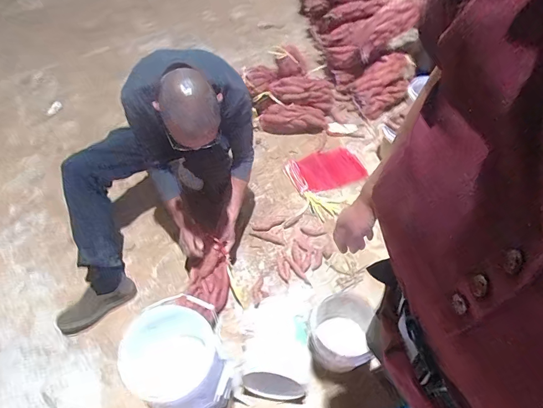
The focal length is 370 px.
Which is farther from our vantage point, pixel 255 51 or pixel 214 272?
pixel 255 51

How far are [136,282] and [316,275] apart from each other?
2.288 ft

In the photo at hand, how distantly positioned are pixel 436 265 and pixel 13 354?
152.6 cm

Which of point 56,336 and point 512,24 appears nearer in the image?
point 512,24

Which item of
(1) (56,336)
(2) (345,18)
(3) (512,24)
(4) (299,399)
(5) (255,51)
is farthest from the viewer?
(5) (255,51)

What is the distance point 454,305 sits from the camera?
0.789 feet

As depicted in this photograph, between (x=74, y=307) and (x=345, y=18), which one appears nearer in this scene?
(x=74, y=307)

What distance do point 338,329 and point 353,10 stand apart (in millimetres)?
1625

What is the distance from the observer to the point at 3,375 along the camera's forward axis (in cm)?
124.6

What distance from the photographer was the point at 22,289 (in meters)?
1.416

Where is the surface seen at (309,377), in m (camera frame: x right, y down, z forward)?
(0.117, 0.536, 1.149)

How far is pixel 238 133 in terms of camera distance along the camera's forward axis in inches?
50.37

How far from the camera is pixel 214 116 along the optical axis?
39.92 inches

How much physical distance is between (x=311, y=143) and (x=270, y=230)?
56.9 centimetres

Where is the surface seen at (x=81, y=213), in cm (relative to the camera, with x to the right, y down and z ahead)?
(-73.0, 3.7, 143.2)

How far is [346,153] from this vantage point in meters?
1.852

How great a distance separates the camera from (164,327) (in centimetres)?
120.1

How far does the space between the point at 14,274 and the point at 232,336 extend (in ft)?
2.988

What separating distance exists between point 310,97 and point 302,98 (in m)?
0.051

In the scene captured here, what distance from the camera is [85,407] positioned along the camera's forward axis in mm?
1201

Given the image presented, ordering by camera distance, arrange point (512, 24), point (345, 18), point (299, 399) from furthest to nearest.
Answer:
point (345, 18) > point (299, 399) > point (512, 24)

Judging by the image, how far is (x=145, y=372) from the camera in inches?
46.07

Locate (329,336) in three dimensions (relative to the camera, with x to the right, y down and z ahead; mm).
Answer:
(191, 437, 1226)
